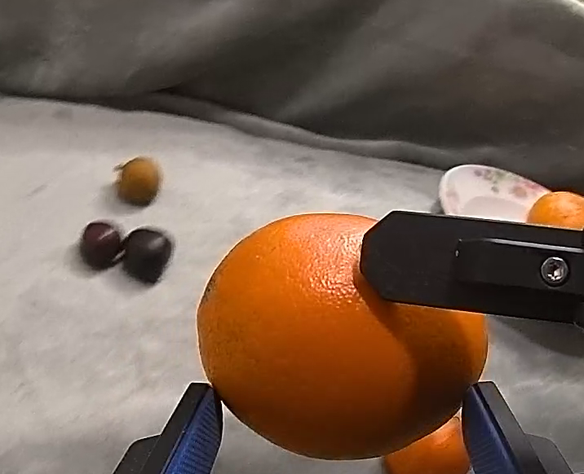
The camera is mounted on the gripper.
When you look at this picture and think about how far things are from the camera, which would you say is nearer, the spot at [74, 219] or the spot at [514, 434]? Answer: The spot at [514, 434]
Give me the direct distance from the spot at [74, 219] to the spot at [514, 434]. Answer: Approximately 24.7 cm
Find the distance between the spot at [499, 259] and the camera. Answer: Approximately 8.5 cm
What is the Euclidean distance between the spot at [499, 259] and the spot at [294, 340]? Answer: Approximately 4.4 cm
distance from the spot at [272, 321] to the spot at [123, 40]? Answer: Approximately 30.4 cm
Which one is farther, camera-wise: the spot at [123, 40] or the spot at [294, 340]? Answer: The spot at [123, 40]
